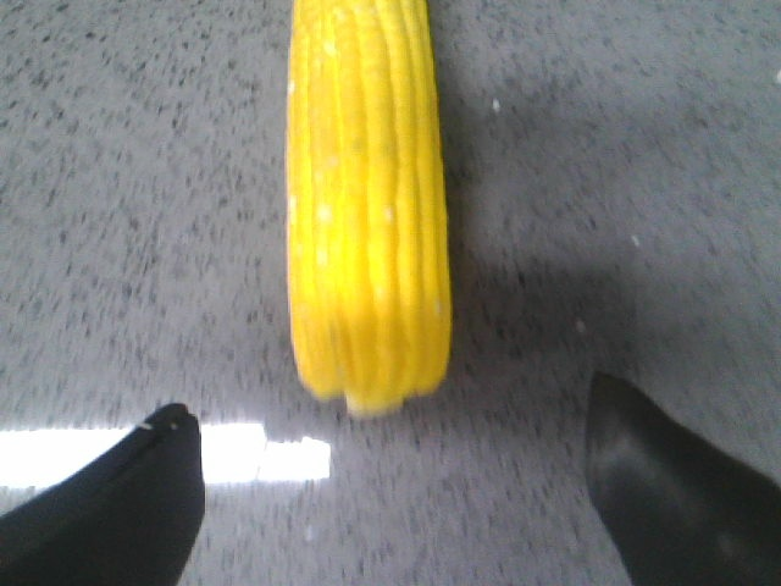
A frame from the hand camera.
Query: Guess how far the corn at (x=367, y=219) is from the lens. Measure in centimetres. Answer in a sentence.
Result: Seen from the camera, the corn at (x=367, y=219) lies at a depth of 17.3 cm.
Query: Calculate the tool-frame translation, excluding approach, that aligns the gripper with the corn at (x=367, y=219). Measure in centimetres. Answer in a sentence.
Result: To aim the arm at the corn at (x=367, y=219), jog it 0.9 cm left and 2.6 cm up.
